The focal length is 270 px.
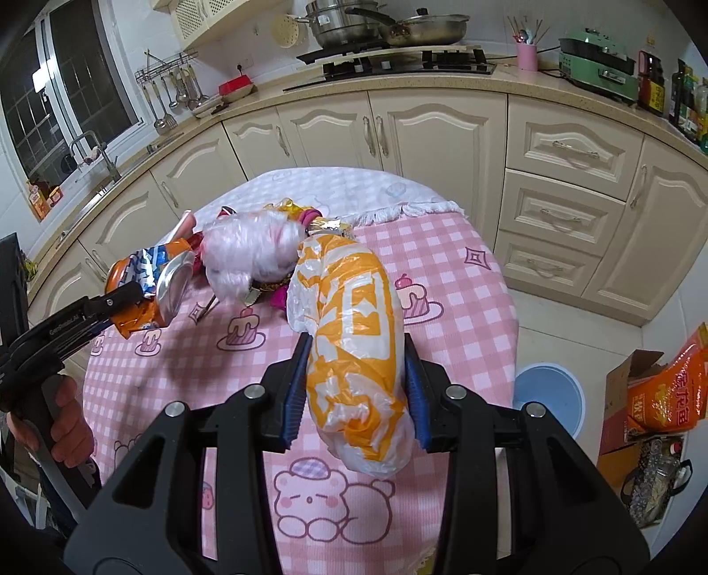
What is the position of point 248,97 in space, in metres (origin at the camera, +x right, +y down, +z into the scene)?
(-0.619, -1.009, 1.253)

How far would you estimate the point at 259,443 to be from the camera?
2.46 inches

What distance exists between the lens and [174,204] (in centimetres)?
99.3

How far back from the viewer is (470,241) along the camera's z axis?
9.91 inches

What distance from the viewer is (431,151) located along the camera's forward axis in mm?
743

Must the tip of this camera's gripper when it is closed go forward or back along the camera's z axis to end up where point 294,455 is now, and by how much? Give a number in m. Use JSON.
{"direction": "forward", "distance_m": 0.025}

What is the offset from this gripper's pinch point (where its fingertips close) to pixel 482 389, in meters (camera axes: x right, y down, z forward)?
(0.084, 0.043, 0.029)

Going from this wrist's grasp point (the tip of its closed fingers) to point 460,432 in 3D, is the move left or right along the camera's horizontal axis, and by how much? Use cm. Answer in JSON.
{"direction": "right", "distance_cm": 2.7}

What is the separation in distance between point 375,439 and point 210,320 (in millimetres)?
241

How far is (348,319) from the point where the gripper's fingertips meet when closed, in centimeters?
3.5

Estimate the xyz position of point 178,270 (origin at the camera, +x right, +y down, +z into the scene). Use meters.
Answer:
(-0.134, -0.002, 0.176)

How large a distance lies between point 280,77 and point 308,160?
85.4cm

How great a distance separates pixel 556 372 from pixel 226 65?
7.884 ft

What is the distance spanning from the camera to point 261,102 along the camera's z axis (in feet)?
2.90

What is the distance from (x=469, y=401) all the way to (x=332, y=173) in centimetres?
39.7

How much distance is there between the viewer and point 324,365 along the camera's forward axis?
3.52 inches

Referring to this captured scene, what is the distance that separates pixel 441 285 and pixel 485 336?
0.06m

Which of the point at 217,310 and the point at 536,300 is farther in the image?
the point at 536,300

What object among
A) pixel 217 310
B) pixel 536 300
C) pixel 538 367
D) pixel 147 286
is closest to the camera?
pixel 147 286

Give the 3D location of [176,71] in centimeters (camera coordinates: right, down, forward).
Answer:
(-113.9, -127.3, 108.7)

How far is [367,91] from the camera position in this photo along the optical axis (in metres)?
0.69

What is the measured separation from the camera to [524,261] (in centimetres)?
84.4

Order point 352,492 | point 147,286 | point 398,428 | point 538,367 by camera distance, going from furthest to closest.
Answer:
point 538,367, point 147,286, point 352,492, point 398,428

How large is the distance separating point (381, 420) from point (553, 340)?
104.5 cm

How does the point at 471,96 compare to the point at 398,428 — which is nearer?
the point at 398,428

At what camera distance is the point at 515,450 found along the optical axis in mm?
59

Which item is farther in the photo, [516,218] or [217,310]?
[516,218]
